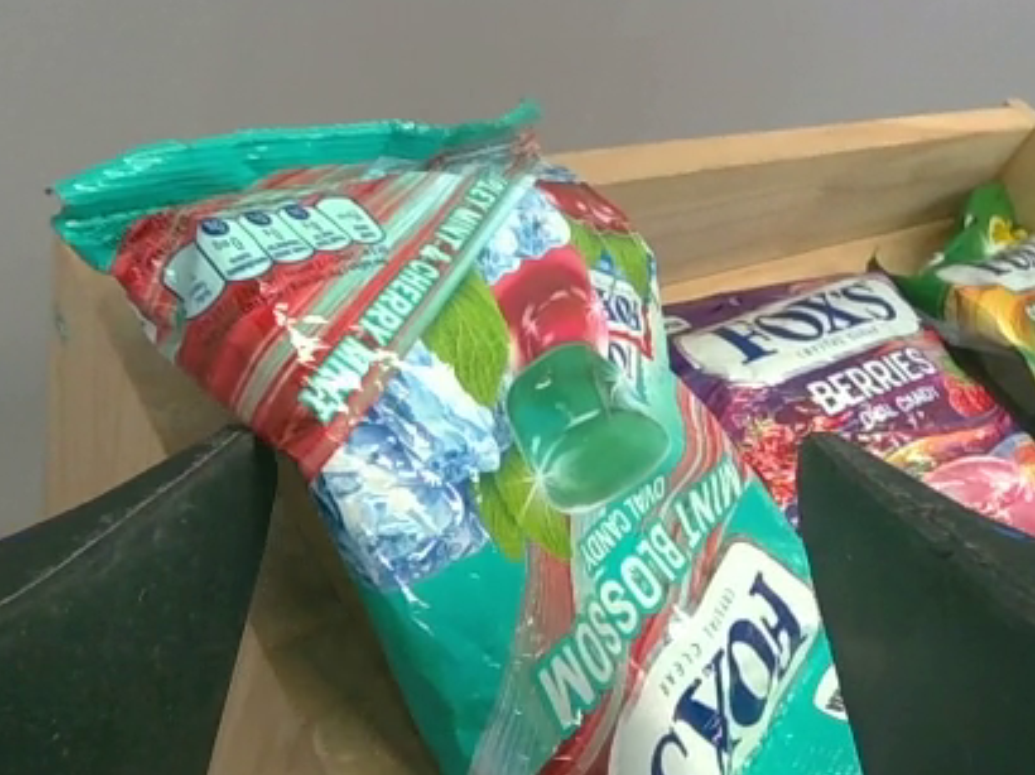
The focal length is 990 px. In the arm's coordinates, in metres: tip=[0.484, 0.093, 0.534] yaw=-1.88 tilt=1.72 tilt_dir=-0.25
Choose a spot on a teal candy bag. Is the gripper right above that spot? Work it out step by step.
Teal candy bag: pixel (422, 309)
Going straight down, the gripper lands at: (522, 466)
Offset right in the image ≈ -0.021 m
Offset up in the image ≈ 0.016 m
Image right, in the arm's axes = (cos(yaw), sin(yaw)) = (cos(-1.88), sin(-1.88)) = (-0.304, -0.953)
Image up, in the arm's axes = (-sin(yaw), cos(yaw)) = (0.953, -0.304)
Move = offset right × image right + offset up × image up = -0.021 × (-0.304, -0.953) + 0.016 × (0.953, -0.304) = (0.022, 0.015) m
New position = tip + move = (0.484, 0.093) + (0.022, 0.015) = (0.506, 0.108) m
Distance to move = √(0.022² + 0.015²) = 0.027 m
Lined up (within 0.02 m)? 0.027 ≥ 0.02, so no
